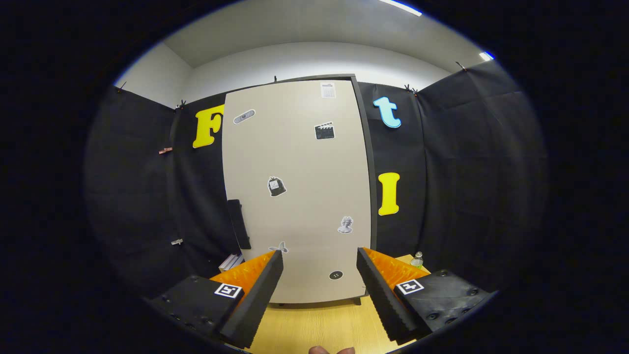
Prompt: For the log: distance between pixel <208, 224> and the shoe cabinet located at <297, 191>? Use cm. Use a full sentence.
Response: The actual distance between pixel <208, 224> and the shoe cabinet located at <297, 191> is close to 83.2cm.

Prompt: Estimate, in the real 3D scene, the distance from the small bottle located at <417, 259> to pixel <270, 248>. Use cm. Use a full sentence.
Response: The distance of the small bottle located at <417, 259> from pixel <270, 248> is about 60.4cm.

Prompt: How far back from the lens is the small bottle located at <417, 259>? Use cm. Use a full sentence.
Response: The small bottle located at <417, 259> appears at a camera distance of 52.5cm.

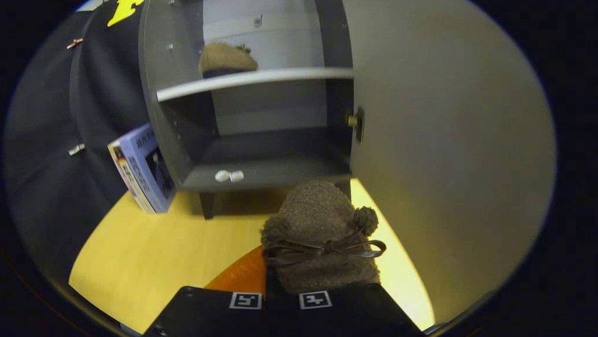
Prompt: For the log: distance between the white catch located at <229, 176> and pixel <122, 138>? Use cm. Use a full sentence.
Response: The actual distance between the white catch located at <229, 176> and pixel <122, 138> is close to 28.7cm.

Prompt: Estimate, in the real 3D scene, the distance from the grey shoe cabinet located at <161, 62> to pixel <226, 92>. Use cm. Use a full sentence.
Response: The distance of the grey shoe cabinet located at <161, 62> from pixel <226, 92> is about 27.4cm.

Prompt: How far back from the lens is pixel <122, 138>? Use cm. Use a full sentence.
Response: Pixel <122, 138> appears at a camera distance of 28.9cm.

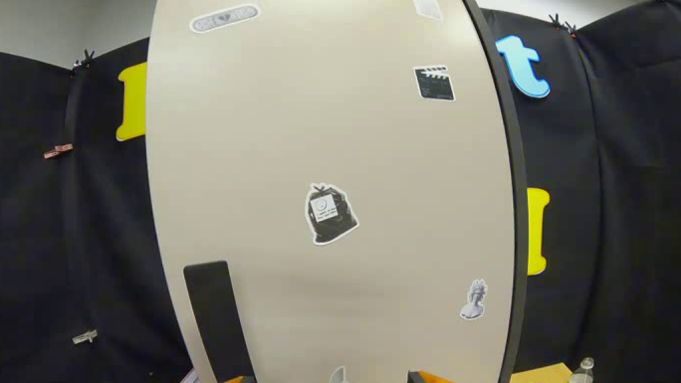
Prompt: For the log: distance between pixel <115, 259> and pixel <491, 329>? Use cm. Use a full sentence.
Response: The actual distance between pixel <115, 259> and pixel <491, 329> is close to 102.4cm.

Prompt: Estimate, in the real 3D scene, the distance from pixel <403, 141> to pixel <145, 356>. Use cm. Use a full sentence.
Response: The distance of pixel <403, 141> from pixel <145, 356> is about 110.3cm.

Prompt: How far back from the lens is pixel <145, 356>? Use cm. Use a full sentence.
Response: Pixel <145, 356> appears at a camera distance of 81.6cm.

